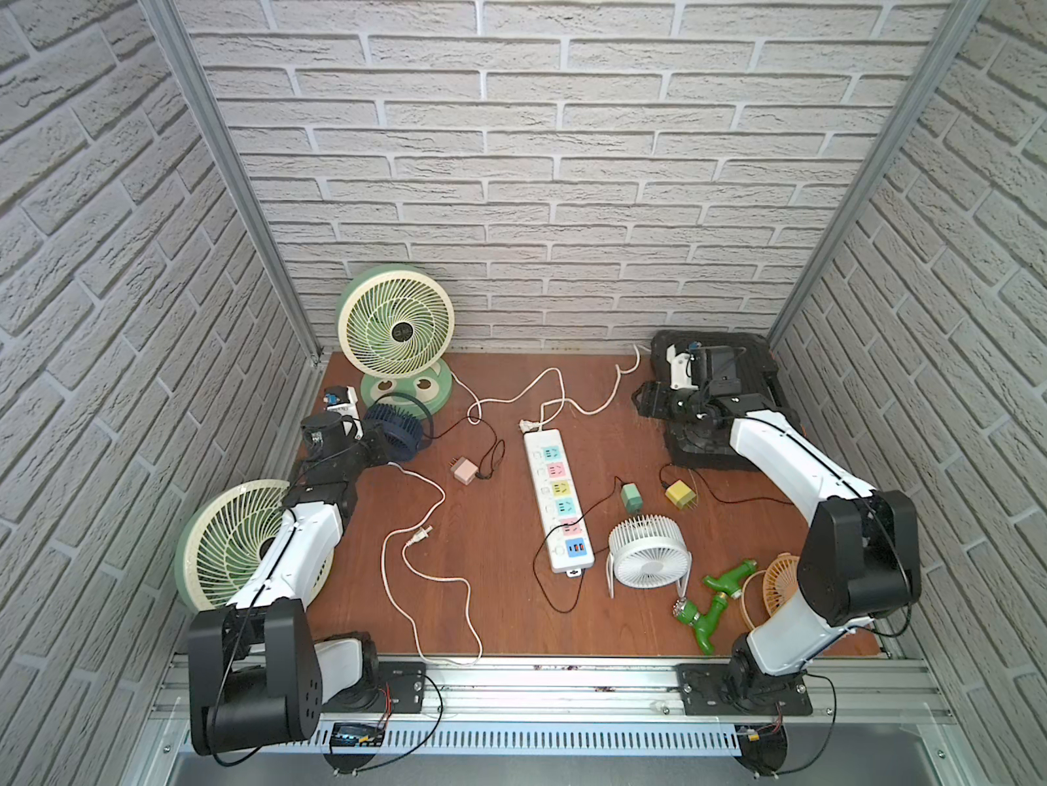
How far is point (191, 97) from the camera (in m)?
0.781
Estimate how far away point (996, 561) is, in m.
0.663
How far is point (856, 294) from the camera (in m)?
0.947
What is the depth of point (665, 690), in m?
0.771
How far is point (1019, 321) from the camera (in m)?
0.630
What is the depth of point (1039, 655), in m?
0.612
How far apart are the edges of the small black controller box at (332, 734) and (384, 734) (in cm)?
8.3
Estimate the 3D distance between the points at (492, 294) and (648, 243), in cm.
37.0
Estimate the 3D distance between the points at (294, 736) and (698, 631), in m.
0.646
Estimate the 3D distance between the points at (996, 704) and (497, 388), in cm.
98.3
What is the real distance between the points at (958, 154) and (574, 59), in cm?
61.0
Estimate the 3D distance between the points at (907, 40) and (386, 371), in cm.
104.6
